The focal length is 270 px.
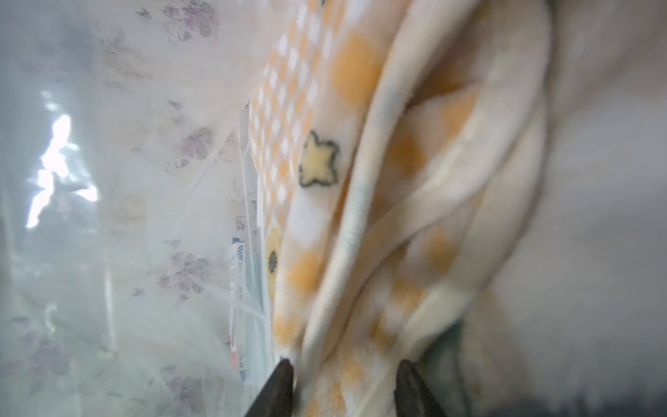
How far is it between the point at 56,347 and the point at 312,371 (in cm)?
54.1

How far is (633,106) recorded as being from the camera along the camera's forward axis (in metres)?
0.050

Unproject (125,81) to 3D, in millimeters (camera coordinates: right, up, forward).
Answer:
(-346, 196, 469)

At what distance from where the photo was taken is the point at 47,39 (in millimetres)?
426

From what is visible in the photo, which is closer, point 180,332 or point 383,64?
point 383,64

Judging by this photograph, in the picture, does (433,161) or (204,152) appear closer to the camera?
(433,161)

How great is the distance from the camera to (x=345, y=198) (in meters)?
0.094

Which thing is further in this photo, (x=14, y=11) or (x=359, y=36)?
(x=14, y=11)

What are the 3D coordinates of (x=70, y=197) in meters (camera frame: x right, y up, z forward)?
(-0.406, 0.015, 0.431)

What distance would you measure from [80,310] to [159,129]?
0.299m

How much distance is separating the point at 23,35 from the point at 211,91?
0.822ft

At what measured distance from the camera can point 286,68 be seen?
221 mm

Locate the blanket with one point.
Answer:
(368, 187)

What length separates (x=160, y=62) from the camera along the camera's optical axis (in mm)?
494

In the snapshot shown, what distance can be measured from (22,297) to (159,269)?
0.554 feet

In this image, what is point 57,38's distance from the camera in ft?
1.414

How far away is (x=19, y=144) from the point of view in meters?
0.406

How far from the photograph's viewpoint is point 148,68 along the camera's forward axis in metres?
0.485
